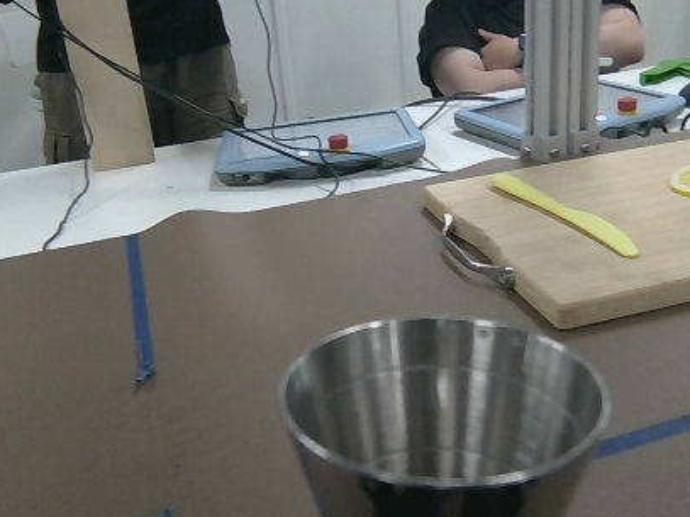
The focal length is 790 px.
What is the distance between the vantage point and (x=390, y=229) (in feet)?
2.037

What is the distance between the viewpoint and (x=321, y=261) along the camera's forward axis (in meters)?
0.580

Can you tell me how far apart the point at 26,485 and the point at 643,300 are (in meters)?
0.343

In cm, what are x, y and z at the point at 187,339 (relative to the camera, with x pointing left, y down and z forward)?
(9.7, 5.0, 49.4)

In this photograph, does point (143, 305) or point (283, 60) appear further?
point (283, 60)

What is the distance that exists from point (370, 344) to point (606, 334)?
27.0cm

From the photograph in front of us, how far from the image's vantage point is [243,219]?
2.223 feet

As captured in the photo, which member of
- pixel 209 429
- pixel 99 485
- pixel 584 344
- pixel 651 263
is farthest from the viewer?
pixel 651 263

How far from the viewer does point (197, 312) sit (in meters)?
0.526

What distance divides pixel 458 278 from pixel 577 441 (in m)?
0.344

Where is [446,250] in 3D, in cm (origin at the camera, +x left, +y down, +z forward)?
(-7.5, -0.6, 57.5)

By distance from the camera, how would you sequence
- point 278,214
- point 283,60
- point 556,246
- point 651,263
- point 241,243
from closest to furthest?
1. point 651,263
2. point 556,246
3. point 241,243
4. point 278,214
5. point 283,60

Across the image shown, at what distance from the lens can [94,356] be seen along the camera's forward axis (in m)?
0.486

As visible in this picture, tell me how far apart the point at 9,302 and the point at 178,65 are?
1.078 metres

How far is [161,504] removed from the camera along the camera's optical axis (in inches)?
14.08

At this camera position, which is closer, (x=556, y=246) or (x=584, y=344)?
(x=584, y=344)

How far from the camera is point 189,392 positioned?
439 millimetres

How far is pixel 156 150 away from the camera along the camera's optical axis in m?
1.306

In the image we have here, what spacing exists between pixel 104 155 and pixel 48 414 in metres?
0.849

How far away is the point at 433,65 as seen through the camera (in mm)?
1723

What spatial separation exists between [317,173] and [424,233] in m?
0.487

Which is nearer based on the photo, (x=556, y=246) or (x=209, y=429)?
(x=209, y=429)

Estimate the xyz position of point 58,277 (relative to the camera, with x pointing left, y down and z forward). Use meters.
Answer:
(0.216, 0.014, 0.604)
